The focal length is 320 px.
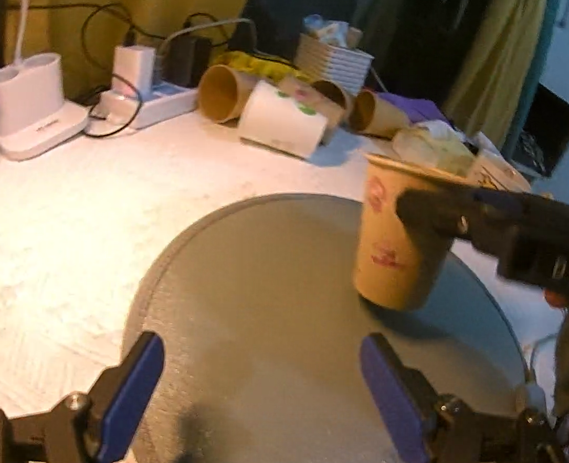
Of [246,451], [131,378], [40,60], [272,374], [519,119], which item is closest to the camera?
[131,378]

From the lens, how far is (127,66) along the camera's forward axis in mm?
286

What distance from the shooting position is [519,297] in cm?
29.0

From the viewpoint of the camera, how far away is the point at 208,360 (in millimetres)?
146

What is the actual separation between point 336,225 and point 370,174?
0.105 metres

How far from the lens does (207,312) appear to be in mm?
168

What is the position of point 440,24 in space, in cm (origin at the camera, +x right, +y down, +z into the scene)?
(54.6, -71.7, 84.7)

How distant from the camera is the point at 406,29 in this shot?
924 millimetres

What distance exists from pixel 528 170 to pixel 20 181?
5.593 ft

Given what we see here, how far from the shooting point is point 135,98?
0.994ft

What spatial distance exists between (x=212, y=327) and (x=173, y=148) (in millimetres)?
201

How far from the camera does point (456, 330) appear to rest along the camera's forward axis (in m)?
0.214

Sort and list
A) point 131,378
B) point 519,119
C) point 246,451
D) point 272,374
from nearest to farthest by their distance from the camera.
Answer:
point 131,378
point 246,451
point 272,374
point 519,119

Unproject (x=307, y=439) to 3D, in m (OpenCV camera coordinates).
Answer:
(0.013, 0.097, 0.129)

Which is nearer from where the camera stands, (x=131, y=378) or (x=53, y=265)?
(x=131, y=378)

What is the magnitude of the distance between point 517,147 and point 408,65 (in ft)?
2.557

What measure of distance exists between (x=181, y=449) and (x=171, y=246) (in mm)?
125

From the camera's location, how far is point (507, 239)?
92 mm

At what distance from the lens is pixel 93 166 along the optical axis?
24.0 centimetres

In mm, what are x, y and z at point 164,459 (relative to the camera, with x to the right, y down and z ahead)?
(-49, 94, 103)

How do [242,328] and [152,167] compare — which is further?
[152,167]

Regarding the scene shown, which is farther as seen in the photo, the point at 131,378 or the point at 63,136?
the point at 63,136
